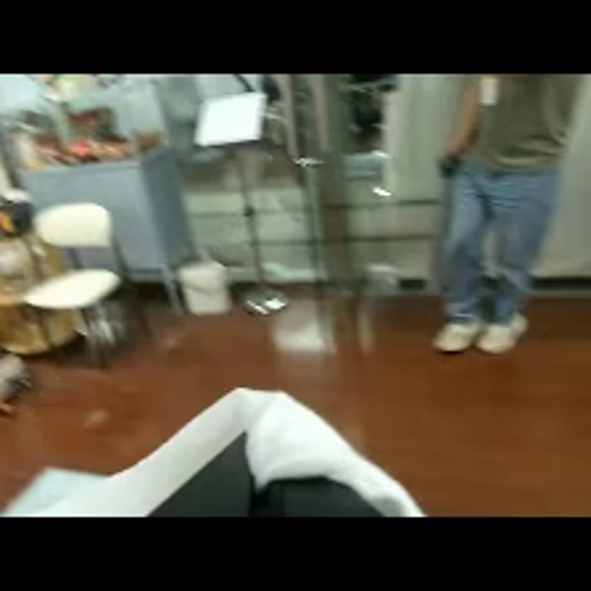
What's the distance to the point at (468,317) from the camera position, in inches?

87.9 inches

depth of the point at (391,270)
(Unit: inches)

108.1 inches

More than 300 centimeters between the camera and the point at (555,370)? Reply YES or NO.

NO

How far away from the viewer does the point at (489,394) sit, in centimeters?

191.8 centimeters

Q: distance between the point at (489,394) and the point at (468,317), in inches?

15.9 inches

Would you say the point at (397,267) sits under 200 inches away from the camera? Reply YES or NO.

YES

